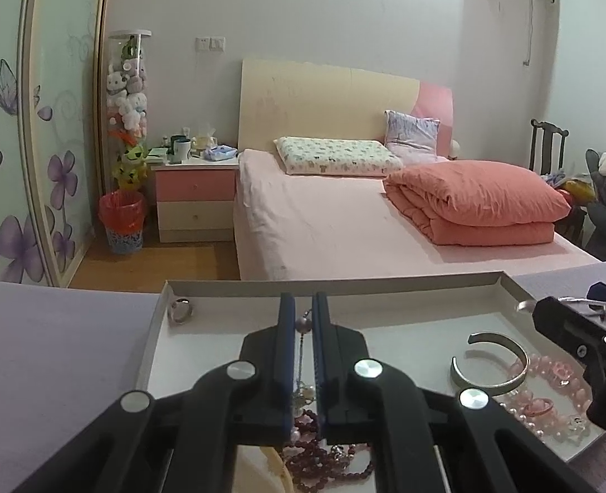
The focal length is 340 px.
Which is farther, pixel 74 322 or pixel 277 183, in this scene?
pixel 277 183

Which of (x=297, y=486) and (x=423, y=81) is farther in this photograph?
(x=423, y=81)

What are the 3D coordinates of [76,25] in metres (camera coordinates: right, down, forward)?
(-1.127, -1.057, 1.141)

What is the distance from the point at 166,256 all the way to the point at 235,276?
1.344ft

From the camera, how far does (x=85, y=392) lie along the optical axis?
0.181 metres

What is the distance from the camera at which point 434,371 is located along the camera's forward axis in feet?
0.777

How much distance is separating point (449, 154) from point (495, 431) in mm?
2479

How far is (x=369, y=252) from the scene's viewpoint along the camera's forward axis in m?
1.065

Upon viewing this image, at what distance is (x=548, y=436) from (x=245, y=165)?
171.9cm

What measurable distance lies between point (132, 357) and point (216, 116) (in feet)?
6.327

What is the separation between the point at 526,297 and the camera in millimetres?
281

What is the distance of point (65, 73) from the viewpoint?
116.0 cm

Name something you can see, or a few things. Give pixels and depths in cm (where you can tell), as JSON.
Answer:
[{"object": "dark red bead bracelet", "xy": [327, 461]}, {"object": "thin chain necklace", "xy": [301, 357]}, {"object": "pink bed", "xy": [360, 213], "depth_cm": 133.4}, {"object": "nightstand", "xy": [193, 202], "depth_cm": 175.0}, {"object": "cream hair clip", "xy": [260, 481], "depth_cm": 15.0}]

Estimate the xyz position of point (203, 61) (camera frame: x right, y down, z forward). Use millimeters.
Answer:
(-590, -1072, 1730)

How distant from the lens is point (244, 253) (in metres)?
1.398

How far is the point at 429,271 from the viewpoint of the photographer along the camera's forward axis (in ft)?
3.280

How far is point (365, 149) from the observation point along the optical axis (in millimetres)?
1900

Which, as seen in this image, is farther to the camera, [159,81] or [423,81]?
[423,81]
